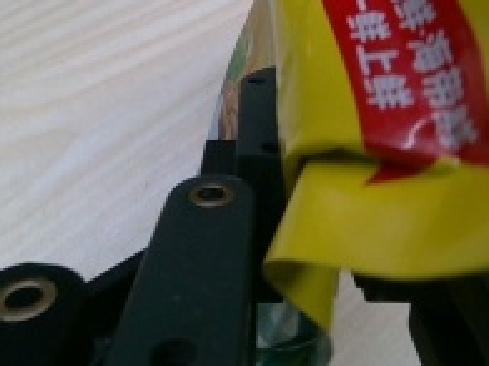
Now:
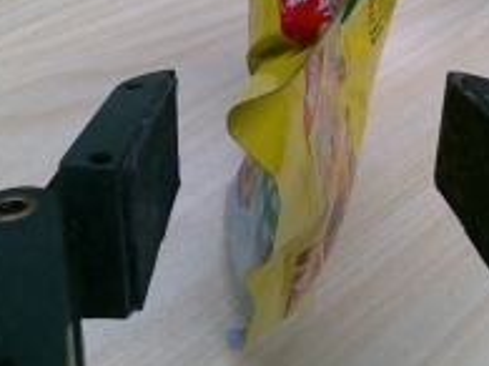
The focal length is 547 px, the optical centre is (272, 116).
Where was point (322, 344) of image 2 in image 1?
out of view
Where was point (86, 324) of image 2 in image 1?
out of view
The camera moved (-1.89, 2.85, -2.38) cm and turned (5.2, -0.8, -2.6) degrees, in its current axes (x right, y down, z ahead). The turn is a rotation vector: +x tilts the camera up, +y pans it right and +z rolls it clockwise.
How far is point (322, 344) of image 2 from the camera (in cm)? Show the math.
Same point in image 1: out of view, so can't triangulate
Depth by eye ≈ 15.7 cm
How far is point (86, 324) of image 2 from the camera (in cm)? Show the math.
Same point in image 1: out of view, so can't triangulate
Depth by eye ≈ 15.2 cm
